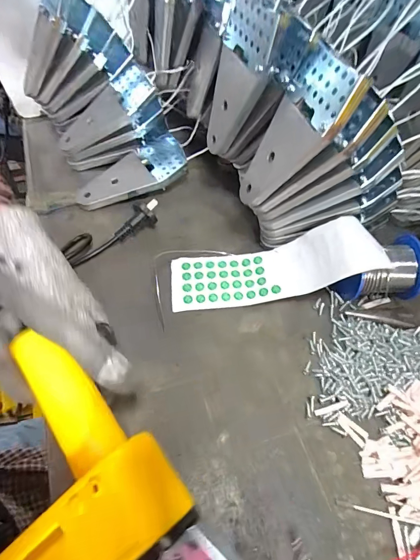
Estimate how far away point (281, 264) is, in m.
0.33
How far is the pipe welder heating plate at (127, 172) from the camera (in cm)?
42.6
